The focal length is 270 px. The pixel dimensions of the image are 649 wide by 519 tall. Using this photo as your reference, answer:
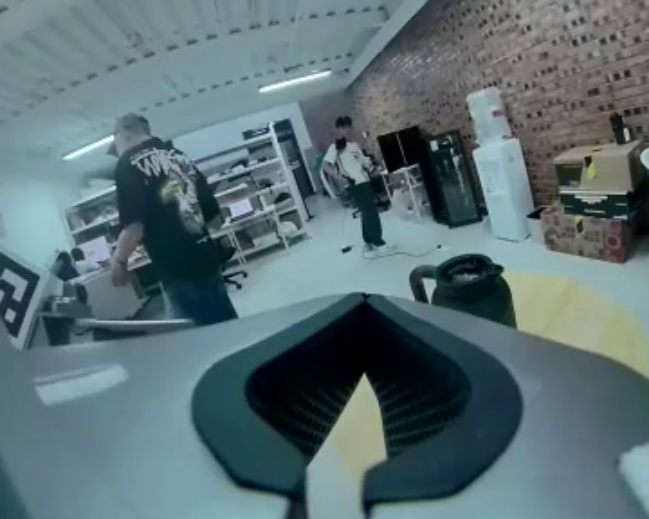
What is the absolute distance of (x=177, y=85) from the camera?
10.740 feet

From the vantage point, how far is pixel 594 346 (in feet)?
1.120

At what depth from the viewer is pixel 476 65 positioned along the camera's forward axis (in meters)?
1.766

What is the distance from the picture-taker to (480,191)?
2.596 meters

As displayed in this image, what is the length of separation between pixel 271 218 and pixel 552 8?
4488 millimetres

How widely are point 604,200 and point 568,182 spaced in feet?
0.904

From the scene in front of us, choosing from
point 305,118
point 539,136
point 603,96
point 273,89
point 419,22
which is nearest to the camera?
point 603,96

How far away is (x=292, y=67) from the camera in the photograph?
12.362 feet

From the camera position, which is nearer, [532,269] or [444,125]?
[532,269]

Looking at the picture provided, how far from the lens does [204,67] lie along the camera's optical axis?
9.757ft

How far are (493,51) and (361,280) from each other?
7.892ft

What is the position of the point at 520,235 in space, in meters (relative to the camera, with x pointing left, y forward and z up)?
(-1.606, 1.925, 0.113)

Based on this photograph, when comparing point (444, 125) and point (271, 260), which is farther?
point (271, 260)

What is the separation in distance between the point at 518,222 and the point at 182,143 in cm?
499.1

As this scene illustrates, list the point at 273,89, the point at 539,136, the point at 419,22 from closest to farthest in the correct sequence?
1. the point at 539,136
2. the point at 419,22
3. the point at 273,89

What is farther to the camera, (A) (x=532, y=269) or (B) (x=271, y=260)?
(B) (x=271, y=260)

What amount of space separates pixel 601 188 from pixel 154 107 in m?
5.613

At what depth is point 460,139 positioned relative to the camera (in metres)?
2.396

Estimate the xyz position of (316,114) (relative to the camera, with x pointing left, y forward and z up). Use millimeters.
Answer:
(210, 4345, 2520)

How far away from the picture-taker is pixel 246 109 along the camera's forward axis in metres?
4.136

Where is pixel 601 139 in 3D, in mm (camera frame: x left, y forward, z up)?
(-1852, 1131, 666)

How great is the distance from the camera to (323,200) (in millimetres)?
5300

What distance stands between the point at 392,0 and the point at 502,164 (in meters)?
2.612
